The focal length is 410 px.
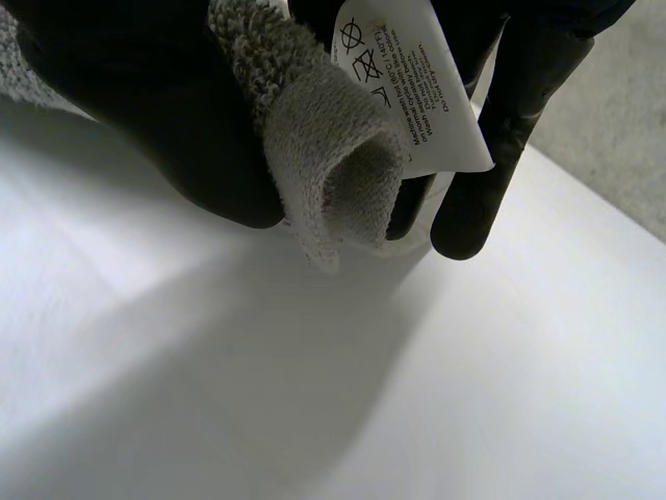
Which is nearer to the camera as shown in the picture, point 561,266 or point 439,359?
point 439,359

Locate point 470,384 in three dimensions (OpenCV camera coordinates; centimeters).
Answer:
(9.3, 9.1, 26.8)

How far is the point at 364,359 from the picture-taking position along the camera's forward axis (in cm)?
25.4

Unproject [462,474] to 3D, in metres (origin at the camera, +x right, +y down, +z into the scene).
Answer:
(0.076, 0.129, 0.231)

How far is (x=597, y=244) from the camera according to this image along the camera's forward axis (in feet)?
1.419

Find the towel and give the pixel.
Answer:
(333, 156)

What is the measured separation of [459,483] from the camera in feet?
0.745

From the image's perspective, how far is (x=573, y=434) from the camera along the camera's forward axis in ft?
0.898

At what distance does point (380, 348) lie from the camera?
26.3cm

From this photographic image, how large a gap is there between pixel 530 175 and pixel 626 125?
0.442 feet

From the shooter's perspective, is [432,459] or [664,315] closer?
[432,459]

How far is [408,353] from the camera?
0.875ft

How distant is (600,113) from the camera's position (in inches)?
19.34

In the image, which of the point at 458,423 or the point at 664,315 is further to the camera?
the point at 664,315

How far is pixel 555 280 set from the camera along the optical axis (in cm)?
36.5

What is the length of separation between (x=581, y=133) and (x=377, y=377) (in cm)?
44.7

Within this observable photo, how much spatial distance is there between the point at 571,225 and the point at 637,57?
20.8 cm

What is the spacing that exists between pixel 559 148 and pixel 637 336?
0.269 meters
